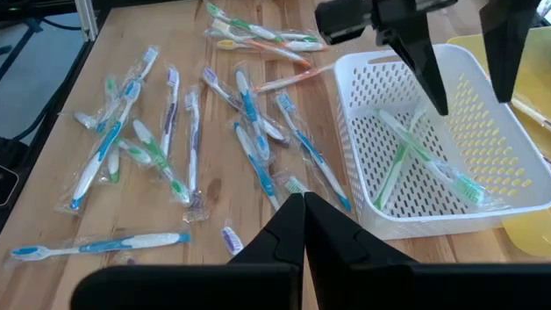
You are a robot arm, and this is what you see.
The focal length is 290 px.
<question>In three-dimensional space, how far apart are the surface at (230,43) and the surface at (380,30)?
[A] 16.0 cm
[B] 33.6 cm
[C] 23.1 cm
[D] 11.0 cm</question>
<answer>B</answer>
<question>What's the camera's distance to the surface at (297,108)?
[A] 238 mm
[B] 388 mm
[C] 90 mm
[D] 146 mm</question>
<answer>B</answer>
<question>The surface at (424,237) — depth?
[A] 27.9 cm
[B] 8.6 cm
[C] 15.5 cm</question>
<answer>A</answer>
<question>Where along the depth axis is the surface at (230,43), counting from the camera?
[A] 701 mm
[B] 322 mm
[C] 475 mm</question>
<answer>C</answer>
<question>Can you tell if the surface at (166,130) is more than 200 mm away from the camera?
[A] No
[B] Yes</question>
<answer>B</answer>
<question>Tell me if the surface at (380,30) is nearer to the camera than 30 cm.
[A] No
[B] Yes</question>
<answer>B</answer>
